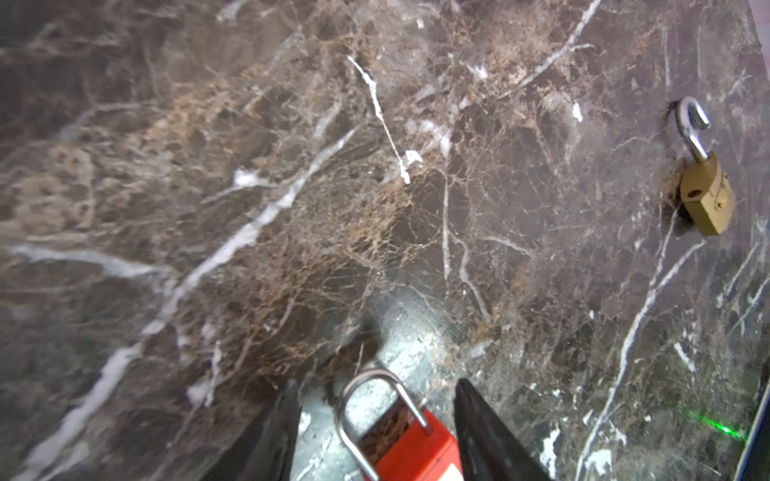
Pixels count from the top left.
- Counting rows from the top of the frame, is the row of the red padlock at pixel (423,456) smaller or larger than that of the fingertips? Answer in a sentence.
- The row number is larger for the red padlock at pixel (423,456).
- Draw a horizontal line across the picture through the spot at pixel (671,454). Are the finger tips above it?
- Yes.
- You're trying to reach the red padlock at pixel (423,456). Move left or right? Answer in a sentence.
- Aligning the TCP with the red padlock at pixel (423,456) requires a shift to the right.
